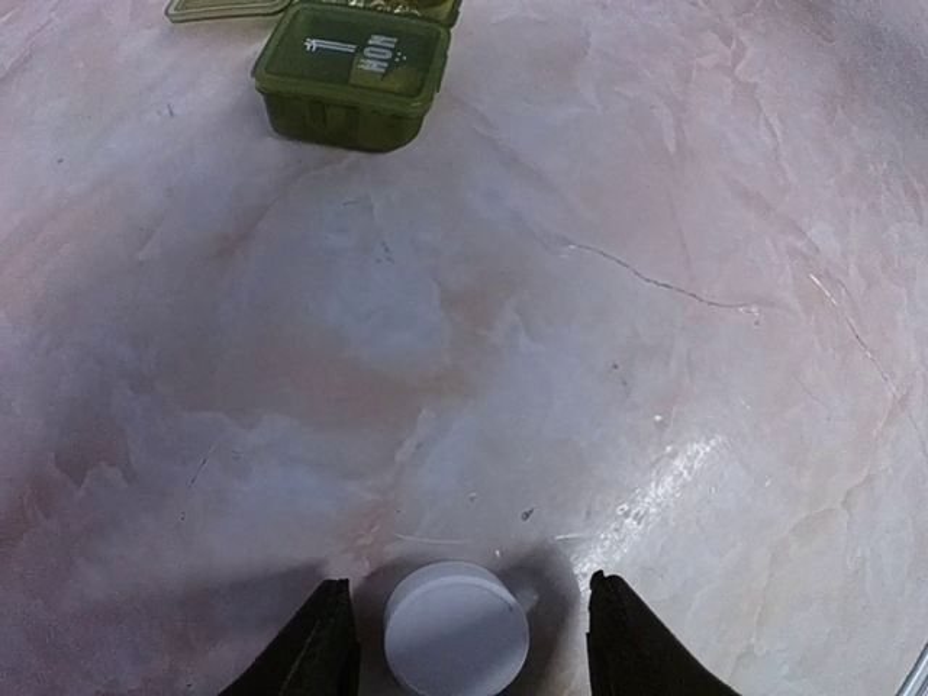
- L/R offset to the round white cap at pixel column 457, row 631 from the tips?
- About 0.3 centimetres left, I think.
